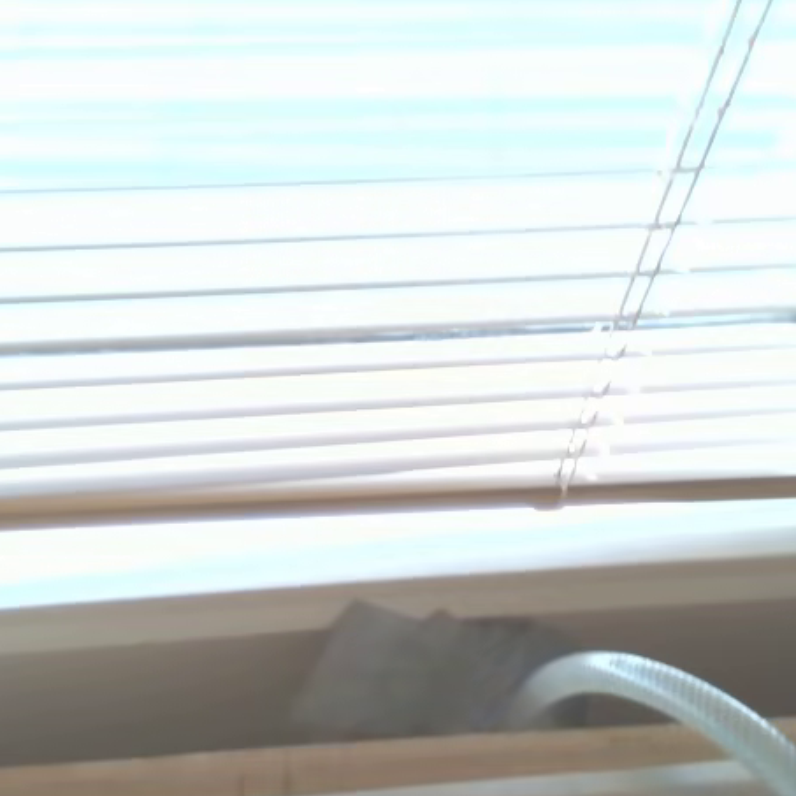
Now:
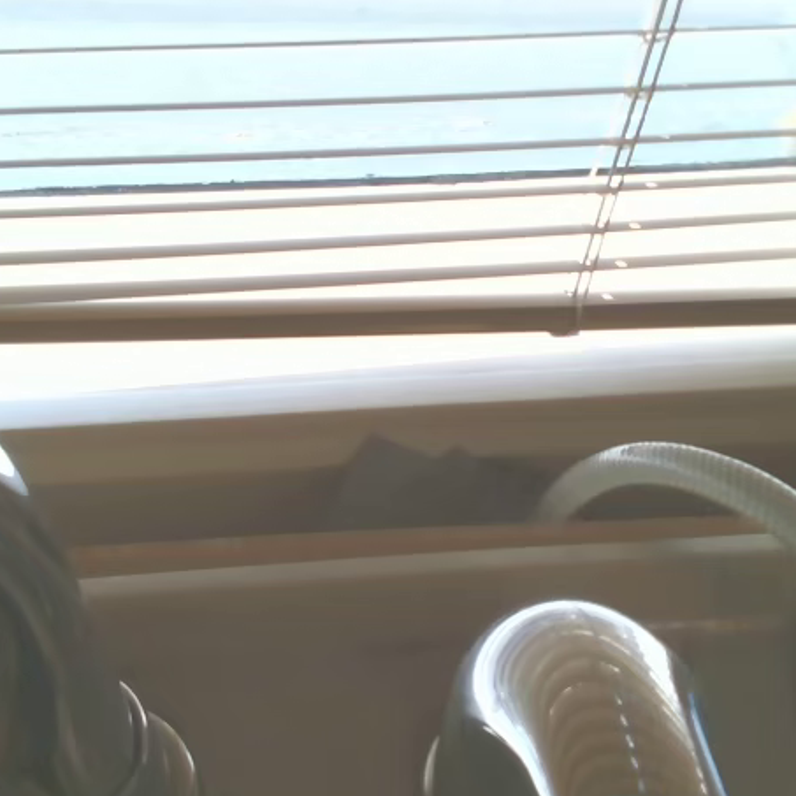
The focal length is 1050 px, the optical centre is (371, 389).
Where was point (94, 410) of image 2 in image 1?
[78, 580]
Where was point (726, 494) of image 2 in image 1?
[707, 732]
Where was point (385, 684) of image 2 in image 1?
out of view
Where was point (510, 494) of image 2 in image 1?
[494, 657]
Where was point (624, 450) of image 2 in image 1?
[605, 660]
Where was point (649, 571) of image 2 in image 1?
out of view
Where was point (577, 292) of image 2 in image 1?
[561, 474]
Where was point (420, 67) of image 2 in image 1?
[407, 258]
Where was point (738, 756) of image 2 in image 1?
out of view
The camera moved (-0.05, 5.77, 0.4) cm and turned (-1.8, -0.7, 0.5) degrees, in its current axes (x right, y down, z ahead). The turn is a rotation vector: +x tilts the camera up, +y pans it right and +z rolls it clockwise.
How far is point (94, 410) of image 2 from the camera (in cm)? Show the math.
Match in image 1: (78, 580)
Lens distortion: small
Without the rotation = (78, 580) rotated by (1.8, 0.7, -0.5) degrees = (95, 548)
Shift in y = 548 - 410 = 138 px
Pixels from centre = 548 - 389 = 159 px
Depth = (focal length * move down - pixels from centre * move ahead) / shift = (1050 * 5.77 - 159 * 0.4) / 138 = (6058.5 - 63.6) / 138 = 5994.9 / 138 = 43.4 cm
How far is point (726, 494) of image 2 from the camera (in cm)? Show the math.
Match in image 1: (707, 732)
Lens distortion: small
Without the rotation = (707, 732) rotated by (1.8, 0.7, -0.5) degrees = (721, 694)
Shift in y = 694 - 494 = 200 px
Pixels from centre = 694 - 389 = 305 px
Depth = (focal length * move down - pixels from centre * move ahead) / shift = (1050 * 5.77 - 305 * 0.4) / 200 = (6058.5 - 122) / 200 = 5936.5 / 200 = 29.7 cm
